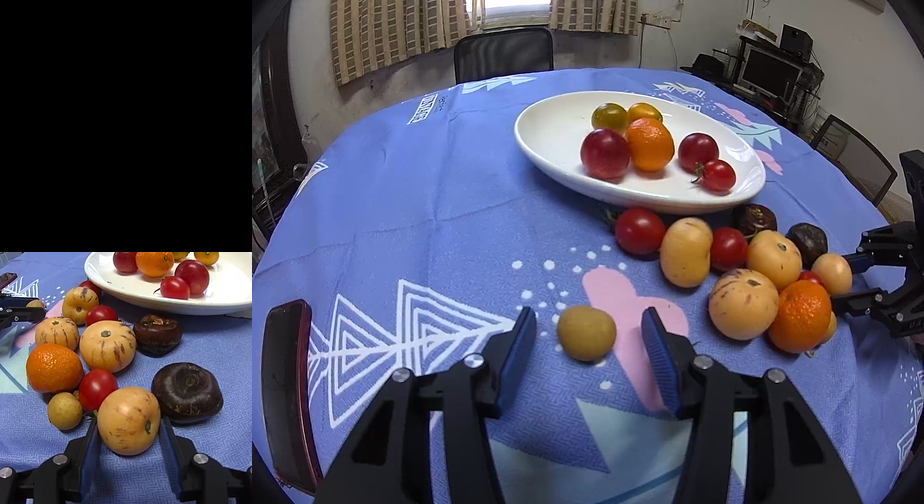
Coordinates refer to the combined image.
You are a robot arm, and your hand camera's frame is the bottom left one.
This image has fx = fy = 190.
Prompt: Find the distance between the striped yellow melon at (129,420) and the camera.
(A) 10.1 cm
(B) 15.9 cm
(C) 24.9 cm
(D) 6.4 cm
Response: (A) 10.1 cm

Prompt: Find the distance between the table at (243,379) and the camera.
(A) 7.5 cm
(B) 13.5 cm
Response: (B) 13.5 cm

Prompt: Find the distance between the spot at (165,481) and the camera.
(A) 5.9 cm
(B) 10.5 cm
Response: (B) 10.5 cm

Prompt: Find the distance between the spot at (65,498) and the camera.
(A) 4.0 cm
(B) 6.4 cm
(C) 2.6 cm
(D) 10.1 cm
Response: (B) 6.4 cm

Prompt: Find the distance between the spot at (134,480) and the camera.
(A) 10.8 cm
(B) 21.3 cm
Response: (A) 10.8 cm

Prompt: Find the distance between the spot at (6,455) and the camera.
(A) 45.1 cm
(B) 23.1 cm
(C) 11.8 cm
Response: (C) 11.8 cm

